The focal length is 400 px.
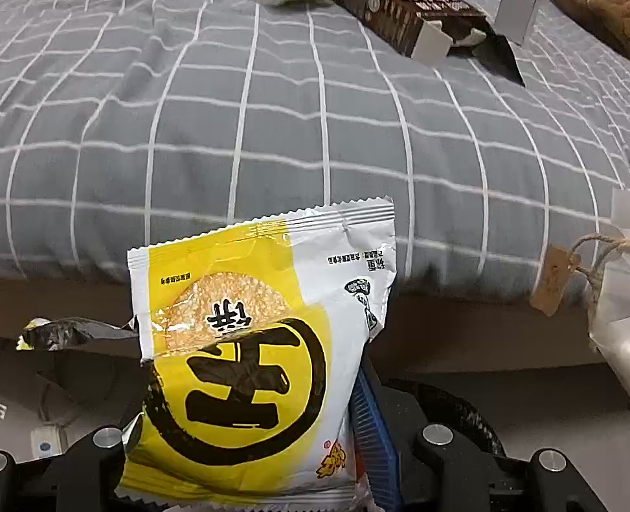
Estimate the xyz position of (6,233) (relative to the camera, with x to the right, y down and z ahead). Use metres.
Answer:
(-0.189, -0.016, 0.192)

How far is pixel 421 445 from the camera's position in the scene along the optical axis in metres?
0.07

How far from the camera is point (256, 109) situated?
0.22 m

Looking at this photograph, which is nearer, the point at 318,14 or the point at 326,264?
the point at 326,264

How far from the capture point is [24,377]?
1.859 ft

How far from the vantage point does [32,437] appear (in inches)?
19.24

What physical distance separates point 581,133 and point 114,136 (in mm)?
346

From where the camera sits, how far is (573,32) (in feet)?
1.74

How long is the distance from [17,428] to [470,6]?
88.8cm

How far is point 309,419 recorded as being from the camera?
0.08m

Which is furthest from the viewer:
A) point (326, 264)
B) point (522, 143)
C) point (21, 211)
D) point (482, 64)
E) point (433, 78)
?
point (482, 64)

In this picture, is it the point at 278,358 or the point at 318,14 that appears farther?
the point at 318,14

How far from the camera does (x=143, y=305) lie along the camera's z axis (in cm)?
10.8

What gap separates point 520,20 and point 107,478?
52.2cm

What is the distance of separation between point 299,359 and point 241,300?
3.9 cm

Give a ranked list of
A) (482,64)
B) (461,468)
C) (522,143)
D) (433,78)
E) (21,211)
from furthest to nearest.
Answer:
(482,64)
(433,78)
(522,143)
(21,211)
(461,468)

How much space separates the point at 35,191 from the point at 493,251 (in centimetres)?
27.3

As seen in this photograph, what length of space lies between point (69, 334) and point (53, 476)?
0.07 m

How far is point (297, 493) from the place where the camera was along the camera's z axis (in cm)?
8.0

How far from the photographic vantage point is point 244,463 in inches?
2.82

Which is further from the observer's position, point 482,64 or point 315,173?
point 482,64

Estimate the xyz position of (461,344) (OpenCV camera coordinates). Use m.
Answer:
(0.140, 0.081, 0.352)

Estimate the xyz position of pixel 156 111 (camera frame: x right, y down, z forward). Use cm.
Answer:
(-9.1, -8.5, 20.9)
